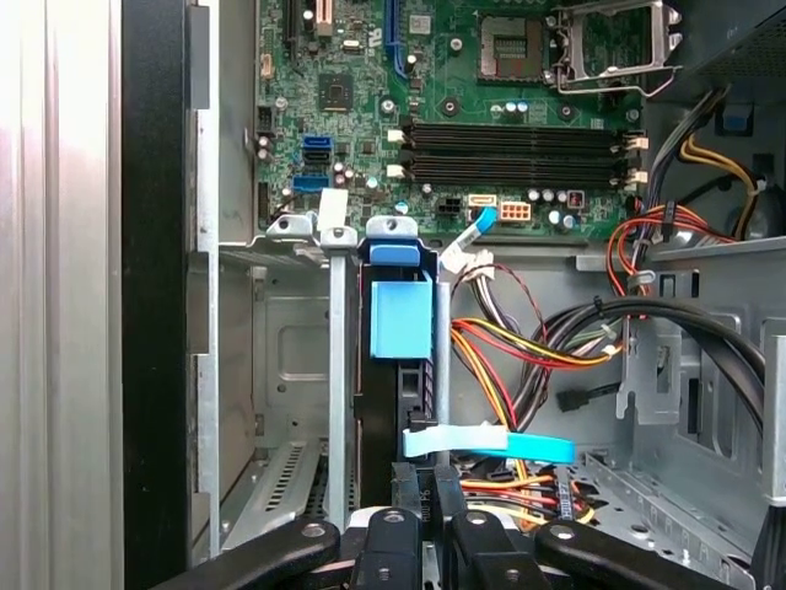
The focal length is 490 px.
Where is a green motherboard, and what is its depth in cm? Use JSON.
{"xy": [455, 62], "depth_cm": 30.9}
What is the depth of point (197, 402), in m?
0.15
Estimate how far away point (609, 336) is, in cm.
30.8
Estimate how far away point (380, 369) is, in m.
0.17
